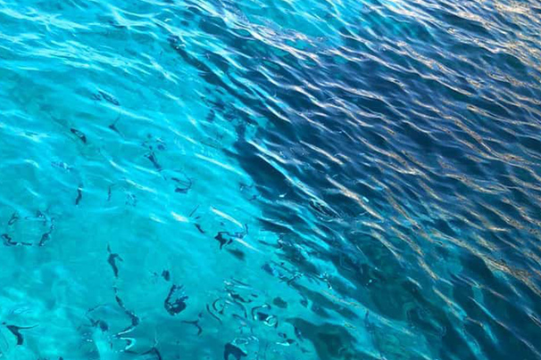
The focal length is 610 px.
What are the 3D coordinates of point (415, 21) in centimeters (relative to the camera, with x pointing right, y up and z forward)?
(401, 438, 1688)

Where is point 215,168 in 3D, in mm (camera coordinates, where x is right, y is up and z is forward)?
(-927, 188, 10307)

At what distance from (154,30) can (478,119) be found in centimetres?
737

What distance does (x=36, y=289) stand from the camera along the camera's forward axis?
7.56 metres

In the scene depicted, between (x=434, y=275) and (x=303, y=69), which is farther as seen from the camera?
(x=303, y=69)

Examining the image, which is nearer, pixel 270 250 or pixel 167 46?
pixel 270 250

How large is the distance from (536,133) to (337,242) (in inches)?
266

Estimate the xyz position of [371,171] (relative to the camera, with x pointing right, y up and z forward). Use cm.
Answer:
(187, 16, 1129)

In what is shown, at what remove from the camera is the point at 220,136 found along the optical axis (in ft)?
36.2

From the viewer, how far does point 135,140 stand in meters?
10.1

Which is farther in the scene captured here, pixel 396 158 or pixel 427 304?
pixel 396 158

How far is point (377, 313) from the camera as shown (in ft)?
28.8

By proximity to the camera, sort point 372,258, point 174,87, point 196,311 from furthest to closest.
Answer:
point 174,87
point 372,258
point 196,311

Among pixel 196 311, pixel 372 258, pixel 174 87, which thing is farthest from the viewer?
pixel 174 87

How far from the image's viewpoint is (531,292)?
9.79 m

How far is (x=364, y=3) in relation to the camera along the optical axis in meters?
17.1

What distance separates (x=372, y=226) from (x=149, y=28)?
20.8 ft

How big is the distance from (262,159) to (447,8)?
10.2 metres

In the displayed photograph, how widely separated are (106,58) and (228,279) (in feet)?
17.4

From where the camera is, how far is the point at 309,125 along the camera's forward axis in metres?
12.0

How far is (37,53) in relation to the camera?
35.5 feet

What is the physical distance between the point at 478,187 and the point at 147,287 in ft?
22.4

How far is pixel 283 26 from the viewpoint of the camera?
1483 centimetres
